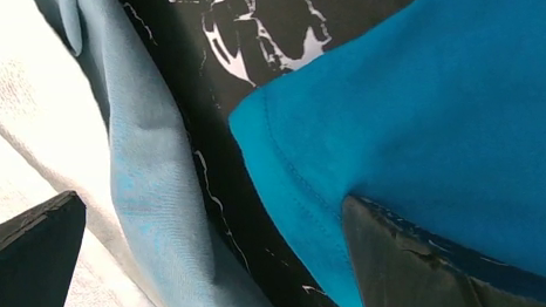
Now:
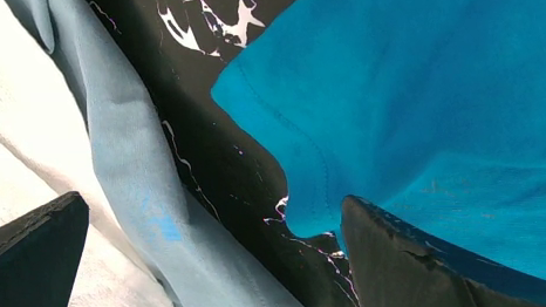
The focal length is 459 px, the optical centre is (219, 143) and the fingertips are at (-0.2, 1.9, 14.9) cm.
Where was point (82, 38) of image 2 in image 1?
[110, 47]
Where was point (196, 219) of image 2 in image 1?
[222, 275]
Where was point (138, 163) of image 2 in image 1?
[162, 201]
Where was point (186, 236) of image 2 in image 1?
[209, 297]
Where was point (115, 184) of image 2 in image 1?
[133, 220]
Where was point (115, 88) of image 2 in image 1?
[143, 110]
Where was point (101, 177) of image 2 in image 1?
[119, 209]
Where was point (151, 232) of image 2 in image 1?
[170, 282]
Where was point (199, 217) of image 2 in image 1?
[226, 269]
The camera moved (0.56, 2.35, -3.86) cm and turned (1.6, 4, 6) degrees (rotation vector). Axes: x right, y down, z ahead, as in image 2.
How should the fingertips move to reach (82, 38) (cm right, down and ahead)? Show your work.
Match in image 1: (110, 47)
Lens distortion: small
Corrected for the turn = (110, 47) rotated by (-1.6, -4, -6) degrees = (67, 72)
Shift in y = 72 - 38 = 34 px
Pixels from centre = 72 - 143 = -71 px
Depth = (focal length * move down - pixels from centre * move ahead) / shift = (459 * 2.35 - (-71) * (-3.86)) / 34 = (1078.65 - 274.06) / 34 = 804.59 / 34 = 23.7 cm
Right of the camera = (x - centre x) * depth / focal length = (82 - 219) * 23.7 / 459 = -7.1 cm
Down from the camera = (y - centre y) * depth / focal length = (38 - 143) * 23.7 / 459 = -5.4 cm
From the fingertips = (right, down, depth) - fingertips = (-7.1, -5.4, 23.7) - (-0.2, 1.9, 14.9) = (-6.9, -7.3, 8.8) cm
Is that point where the fingertips would close? no
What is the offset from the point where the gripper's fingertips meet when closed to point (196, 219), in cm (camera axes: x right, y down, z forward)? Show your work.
Match in image 1: (222, 275)
Lens distortion: small
Corrected for the turn = (222, 275) rotated by (-1.6, -4, -6) degrees = (204, 290)
Shift in y = 290 - 219 = 71 px
Pixels from centre = 290 - 143 = 147 px
Depth = (focal length * move down - pixels from centre * move ahead) / shift = (459 * 2.35 - 147 * (-3.86)) / 71 = (1078.65 - (-567.42)) / 71 = 1646.07 / 71 = 23.2 cm
Right of the camera = (x - centre x) * depth / focal length = (196 - 219) * 23.2 / 459 = -1.2 cm
Down from the camera = (y - centre y) * depth / focal length = (219 - 143) * 23.2 / 459 = 3.8 cm
From the fingertips = (right, down, depth) - fingertips = (-1.2, 3.8, 23.2) - (-0.2, 1.9, 14.9) = (-1.0, 1.9, 8.3) cm
Is that point where the fingertips would close? no
